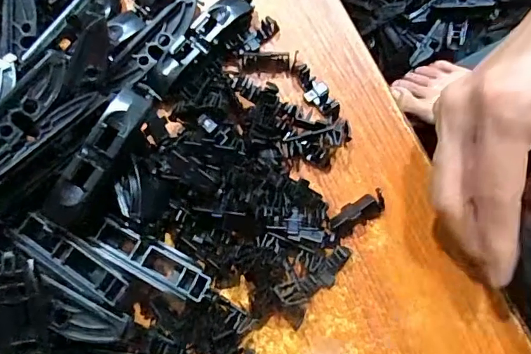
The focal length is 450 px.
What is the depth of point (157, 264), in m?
0.22
